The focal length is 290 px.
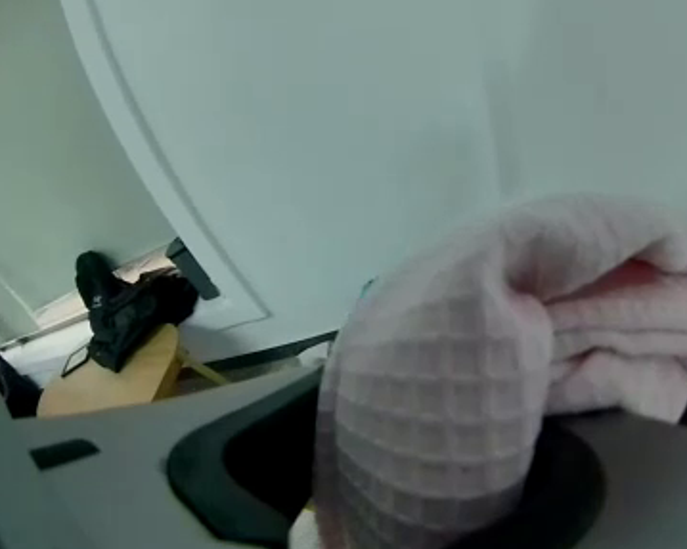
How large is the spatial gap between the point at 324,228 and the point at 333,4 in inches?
23.91

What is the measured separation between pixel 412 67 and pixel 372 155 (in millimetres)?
252

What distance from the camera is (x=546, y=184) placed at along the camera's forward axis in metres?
0.681

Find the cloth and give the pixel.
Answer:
(532, 322)

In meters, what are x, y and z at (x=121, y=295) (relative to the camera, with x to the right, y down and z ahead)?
(-0.900, 0.110, 1.062)

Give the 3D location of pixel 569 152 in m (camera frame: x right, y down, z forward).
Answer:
(0.619, -0.323, 0.604)

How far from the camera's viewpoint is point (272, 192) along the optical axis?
80.4 centimetres

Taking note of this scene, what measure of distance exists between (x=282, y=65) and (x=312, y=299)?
76.3 centimetres

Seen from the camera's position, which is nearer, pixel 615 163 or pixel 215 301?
pixel 615 163

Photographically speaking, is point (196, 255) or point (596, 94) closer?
point (596, 94)

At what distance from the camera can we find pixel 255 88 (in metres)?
0.623

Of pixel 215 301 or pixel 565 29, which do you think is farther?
pixel 215 301

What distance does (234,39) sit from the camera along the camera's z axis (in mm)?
544

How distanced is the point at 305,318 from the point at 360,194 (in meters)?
0.560

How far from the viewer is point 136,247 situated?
46.36 inches

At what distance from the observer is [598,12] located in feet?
1.149

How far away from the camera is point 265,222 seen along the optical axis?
2.854 ft

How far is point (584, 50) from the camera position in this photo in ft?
1.386
